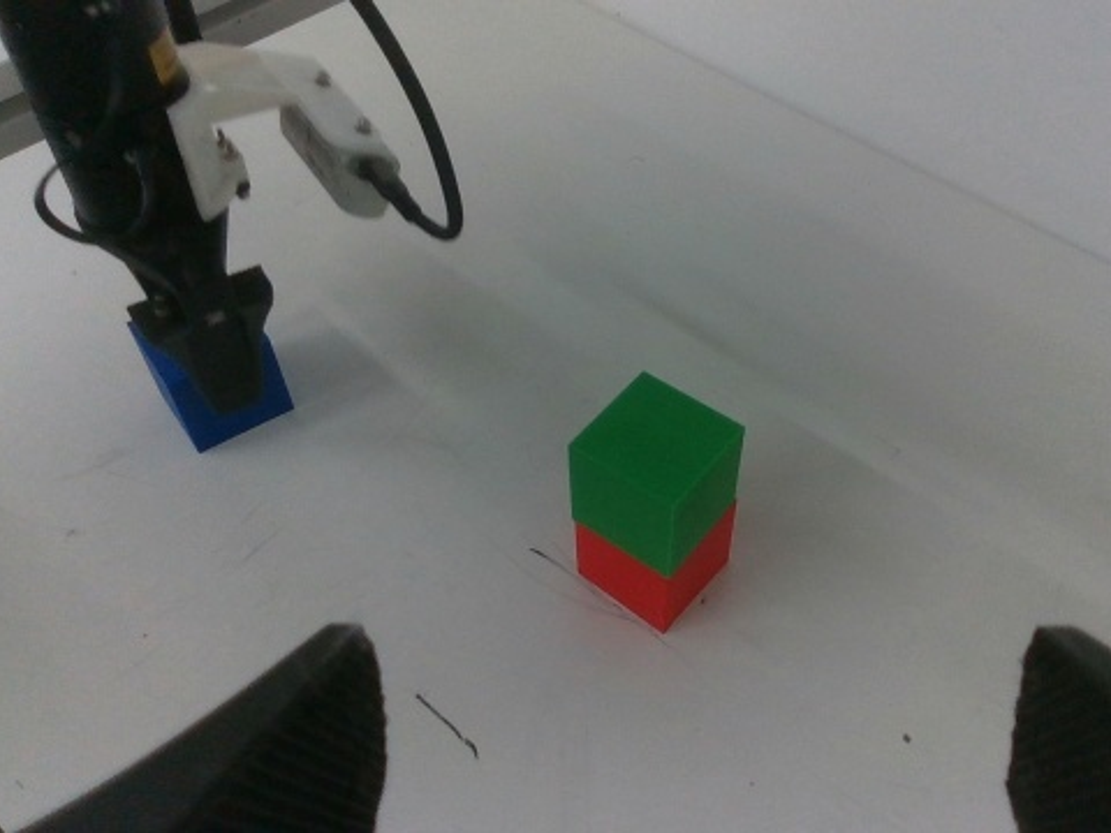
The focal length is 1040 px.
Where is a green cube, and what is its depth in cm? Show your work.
Position in the image: (656, 452)
Opposite edges: (610, 539), (697, 400)
Size in the image = sqrt((697 - 610)^2 + (539 - 400)^2) = 164 px
Real size ≈ 6.7 cm
Depth = focal length * real size / size in the image = 1040 * 6.7 / 164 = 42.5 cm
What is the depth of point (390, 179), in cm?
45.3
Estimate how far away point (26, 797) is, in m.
0.398
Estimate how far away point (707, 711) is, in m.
0.432
